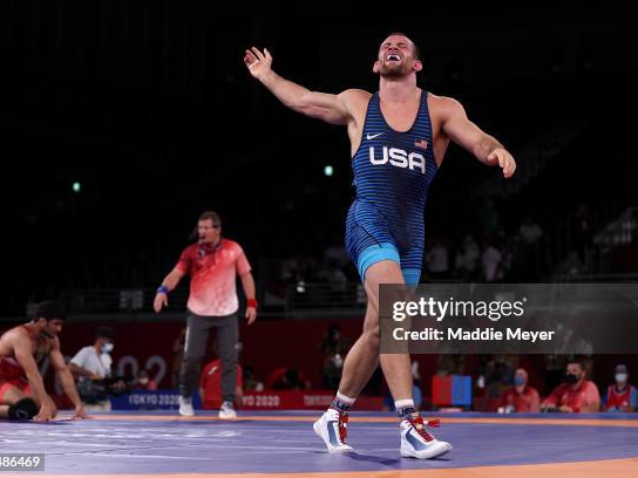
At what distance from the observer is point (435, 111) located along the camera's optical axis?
540 centimetres

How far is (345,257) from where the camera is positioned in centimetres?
1997

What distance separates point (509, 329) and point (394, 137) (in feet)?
39.4

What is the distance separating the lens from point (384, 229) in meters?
5.27

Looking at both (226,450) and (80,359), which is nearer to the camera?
(226,450)

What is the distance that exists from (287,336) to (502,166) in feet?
44.1

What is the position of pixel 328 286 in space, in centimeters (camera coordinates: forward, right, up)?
(1905, 17, -80)

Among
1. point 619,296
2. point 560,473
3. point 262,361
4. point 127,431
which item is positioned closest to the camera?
point 560,473

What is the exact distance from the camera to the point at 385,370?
16.8 ft

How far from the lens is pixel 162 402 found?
14.7 m

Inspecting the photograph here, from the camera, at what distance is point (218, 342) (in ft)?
33.1

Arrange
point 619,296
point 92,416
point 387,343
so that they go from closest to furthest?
point 387,343 < point 92,416 < point 619,296

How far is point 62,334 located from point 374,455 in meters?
15.2

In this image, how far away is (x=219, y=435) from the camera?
6865mm

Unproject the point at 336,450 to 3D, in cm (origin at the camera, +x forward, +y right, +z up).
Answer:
(522, 8, -98)

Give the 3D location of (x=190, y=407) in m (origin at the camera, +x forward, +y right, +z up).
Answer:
(10.05, -1.15, -1.50)

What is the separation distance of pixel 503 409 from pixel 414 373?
2.57 metres

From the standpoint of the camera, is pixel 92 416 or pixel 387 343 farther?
pixel 92 416

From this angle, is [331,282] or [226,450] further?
[331,282]

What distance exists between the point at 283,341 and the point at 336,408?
12.7 m

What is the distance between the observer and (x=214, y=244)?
1011 centimetres

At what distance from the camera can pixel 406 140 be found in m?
5.33

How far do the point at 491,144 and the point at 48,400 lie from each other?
202 inches
